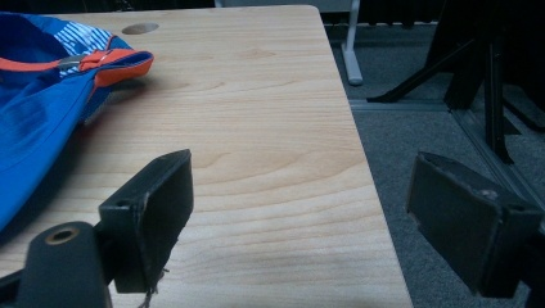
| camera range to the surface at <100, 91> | 22 centimeters |
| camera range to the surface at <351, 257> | 13 centimeters |
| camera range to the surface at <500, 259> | 6 centimeters |
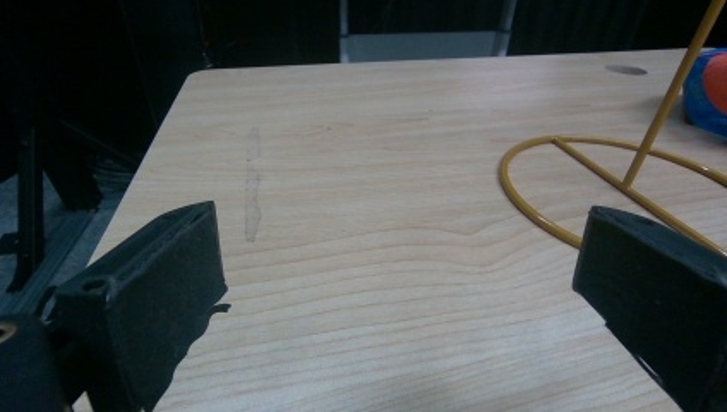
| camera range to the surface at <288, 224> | 22 centimeters |
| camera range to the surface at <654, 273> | 7 centimeters |
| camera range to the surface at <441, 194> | 24 centimeters |
